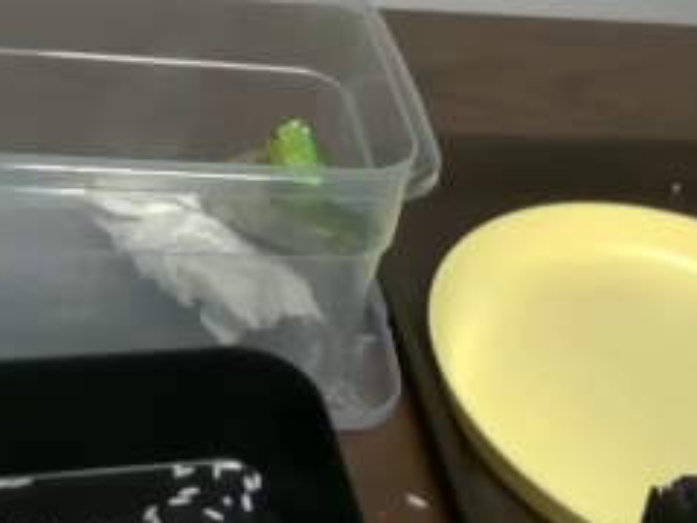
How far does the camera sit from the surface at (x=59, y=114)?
0.365m.

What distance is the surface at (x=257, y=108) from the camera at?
0.373m.

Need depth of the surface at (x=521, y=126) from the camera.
0.509m.

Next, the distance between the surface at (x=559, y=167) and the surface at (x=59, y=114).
0.240m.

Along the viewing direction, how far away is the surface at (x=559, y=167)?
0.469m.

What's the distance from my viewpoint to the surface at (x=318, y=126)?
0.365m.

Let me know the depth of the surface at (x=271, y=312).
0.292m.

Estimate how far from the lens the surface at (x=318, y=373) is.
0.318m.

